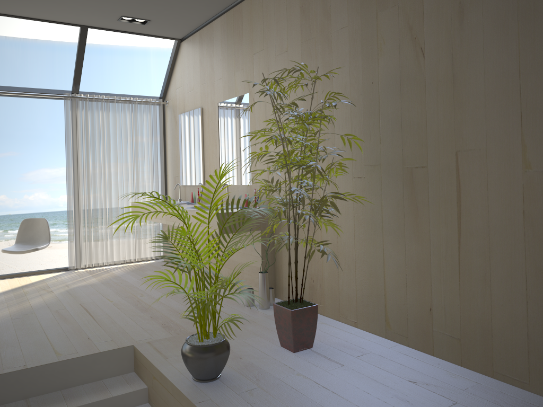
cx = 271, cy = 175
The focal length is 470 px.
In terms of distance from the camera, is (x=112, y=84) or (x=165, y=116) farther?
(x=112, y=84)

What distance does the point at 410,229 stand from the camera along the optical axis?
2819 mm

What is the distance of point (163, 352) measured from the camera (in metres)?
2.87

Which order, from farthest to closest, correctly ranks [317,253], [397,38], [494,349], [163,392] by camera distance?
[317,253] > [397,38] > [163,392] > [494,349]

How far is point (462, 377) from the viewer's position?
2413 millimetres

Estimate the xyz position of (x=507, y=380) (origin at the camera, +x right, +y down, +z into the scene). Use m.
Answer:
(1.17, 1.02, 2.33)

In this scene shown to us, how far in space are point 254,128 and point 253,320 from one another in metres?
1.73

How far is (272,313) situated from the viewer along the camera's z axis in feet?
11.9

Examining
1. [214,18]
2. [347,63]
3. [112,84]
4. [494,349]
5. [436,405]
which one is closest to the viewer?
[436,405]

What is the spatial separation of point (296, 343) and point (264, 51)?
8.17ft

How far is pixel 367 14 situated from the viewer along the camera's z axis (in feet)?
10.1

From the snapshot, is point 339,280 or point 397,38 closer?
point 397,38

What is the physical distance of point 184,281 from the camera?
190 inches

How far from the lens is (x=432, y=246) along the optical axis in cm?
268

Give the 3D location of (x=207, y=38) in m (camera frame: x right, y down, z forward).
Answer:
(-0.70, -1.49, 5.12)

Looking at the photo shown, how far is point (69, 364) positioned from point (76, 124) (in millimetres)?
3424

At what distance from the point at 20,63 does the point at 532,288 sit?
15.7 metres

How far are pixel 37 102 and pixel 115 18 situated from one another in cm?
1125

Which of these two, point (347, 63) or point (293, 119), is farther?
point (347, 63)

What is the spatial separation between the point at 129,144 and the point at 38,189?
10282 mm

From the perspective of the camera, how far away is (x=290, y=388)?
233 cm

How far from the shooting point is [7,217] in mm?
14206

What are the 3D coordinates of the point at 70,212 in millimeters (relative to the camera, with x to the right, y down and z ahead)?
(-2354, 433, 5506)
